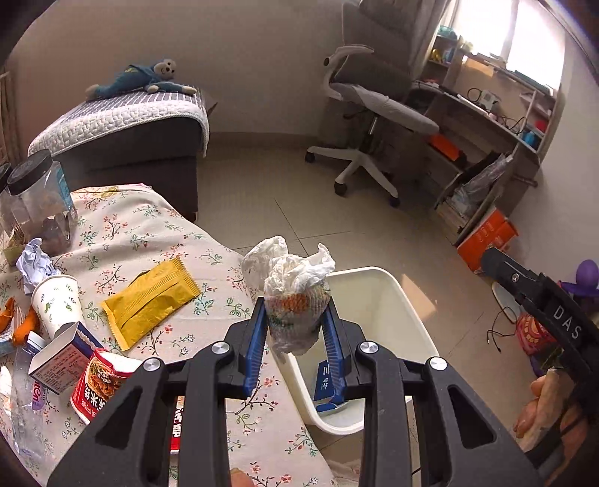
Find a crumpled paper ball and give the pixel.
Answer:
[33, 262]

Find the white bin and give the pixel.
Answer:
(389, 299)

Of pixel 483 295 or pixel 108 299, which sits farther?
pixel 483 295

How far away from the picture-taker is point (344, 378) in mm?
66

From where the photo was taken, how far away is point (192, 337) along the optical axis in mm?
230

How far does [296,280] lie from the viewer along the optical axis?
102 mm

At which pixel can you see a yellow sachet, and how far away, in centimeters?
[149,299], 22.4 centimeters

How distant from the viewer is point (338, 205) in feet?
3.19

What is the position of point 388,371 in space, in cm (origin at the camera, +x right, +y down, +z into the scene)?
(3.0, 3.9, 6.2)

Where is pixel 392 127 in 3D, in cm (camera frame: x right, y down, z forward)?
(61.3, -75.4, 122.1)

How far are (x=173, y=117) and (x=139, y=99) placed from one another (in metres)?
0.21

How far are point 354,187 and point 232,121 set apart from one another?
731mm

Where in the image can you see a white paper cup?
(56,304)

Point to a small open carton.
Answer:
[62,355]

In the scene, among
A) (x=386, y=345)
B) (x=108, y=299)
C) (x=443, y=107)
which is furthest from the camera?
(x=443, y=107)

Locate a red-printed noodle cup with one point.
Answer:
(100, 381)

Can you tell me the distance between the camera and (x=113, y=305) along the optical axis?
0.21 metres

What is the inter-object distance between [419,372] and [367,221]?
928 mm

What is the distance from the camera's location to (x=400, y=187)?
4.314 ft

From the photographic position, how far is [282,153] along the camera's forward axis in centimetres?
120.7

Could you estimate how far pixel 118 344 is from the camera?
19.2cm

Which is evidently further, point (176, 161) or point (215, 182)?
point (215, 182)
